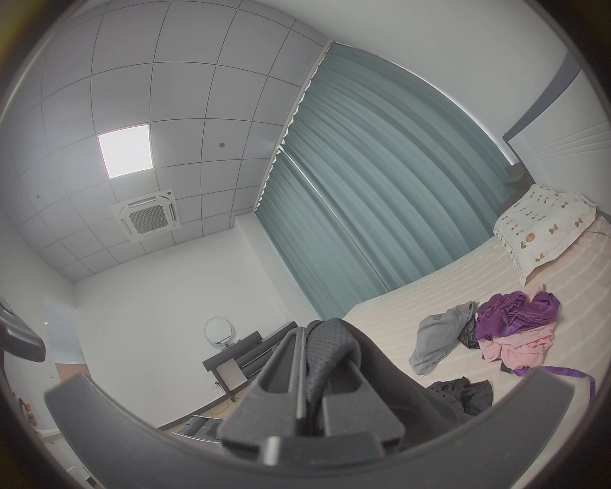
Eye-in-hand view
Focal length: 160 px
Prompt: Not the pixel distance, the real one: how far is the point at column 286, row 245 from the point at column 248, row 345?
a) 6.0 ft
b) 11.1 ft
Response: a) 6.0 ft

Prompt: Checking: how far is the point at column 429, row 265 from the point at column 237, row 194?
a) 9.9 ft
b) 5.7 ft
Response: a) 9.9 ft

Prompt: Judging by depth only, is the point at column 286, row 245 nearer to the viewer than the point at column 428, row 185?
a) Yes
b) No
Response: b) No

